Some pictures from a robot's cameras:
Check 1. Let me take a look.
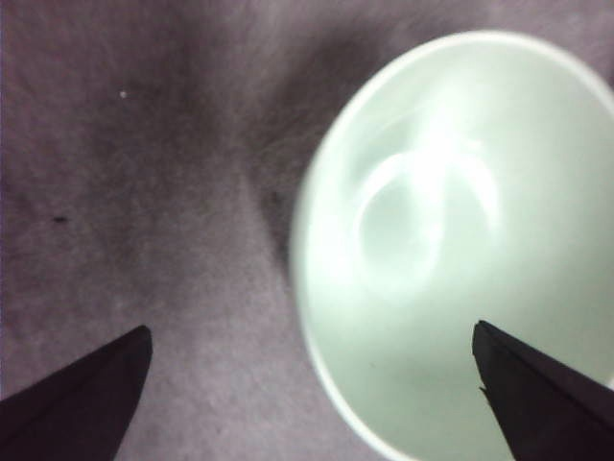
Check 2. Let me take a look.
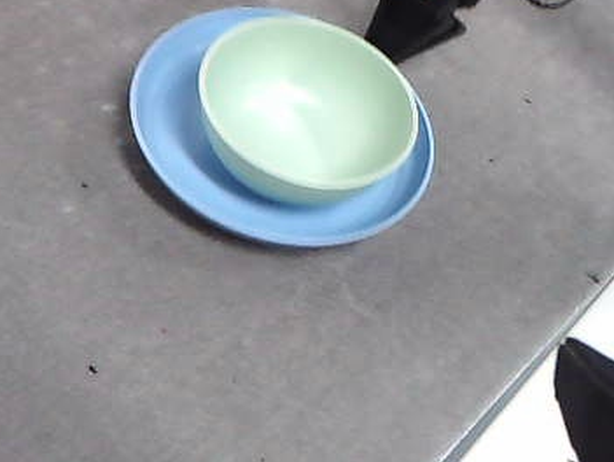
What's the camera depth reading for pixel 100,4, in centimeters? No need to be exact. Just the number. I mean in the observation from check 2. 58
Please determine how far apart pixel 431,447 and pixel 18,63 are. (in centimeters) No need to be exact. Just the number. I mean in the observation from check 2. 36
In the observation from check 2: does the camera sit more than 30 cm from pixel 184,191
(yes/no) yes
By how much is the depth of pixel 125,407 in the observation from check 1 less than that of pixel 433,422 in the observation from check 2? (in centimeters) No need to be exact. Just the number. 33
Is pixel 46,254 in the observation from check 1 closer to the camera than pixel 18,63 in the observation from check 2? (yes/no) yes
